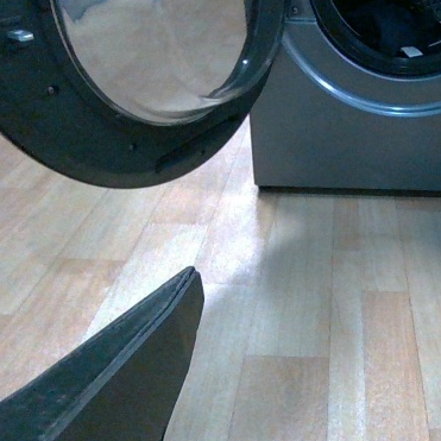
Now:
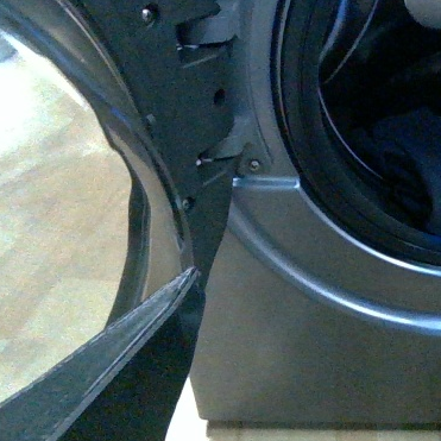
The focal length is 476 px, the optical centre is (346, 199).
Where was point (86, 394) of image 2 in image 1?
on the gripper
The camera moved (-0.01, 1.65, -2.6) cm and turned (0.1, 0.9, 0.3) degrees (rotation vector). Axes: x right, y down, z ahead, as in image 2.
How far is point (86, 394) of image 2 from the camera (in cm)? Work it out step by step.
Same point in image 1: it moves with the camera, so can't triangulate
Depth ~ 6.5 cm
